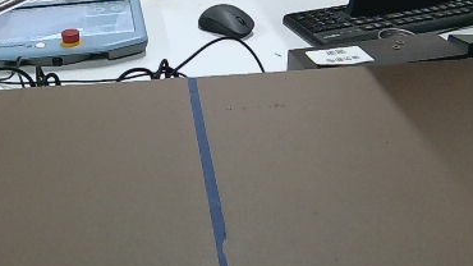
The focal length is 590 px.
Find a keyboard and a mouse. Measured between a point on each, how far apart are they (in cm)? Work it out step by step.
Keyboard: at (321, 26), depth ≈ 101.8 cm
Mouse: at (224, 19), depth ≈ 103.7 cm
Offset across the image ≈ 16.6 cm
Depth offset = 103.7 - 101.8 = 1.9 cm
Straight-line distance = √(offset across the image² + depth offset²) = √(16.6² + 1.9²) = 16.7 cm
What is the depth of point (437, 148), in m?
0.552
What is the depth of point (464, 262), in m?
0.427
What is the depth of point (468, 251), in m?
0.437
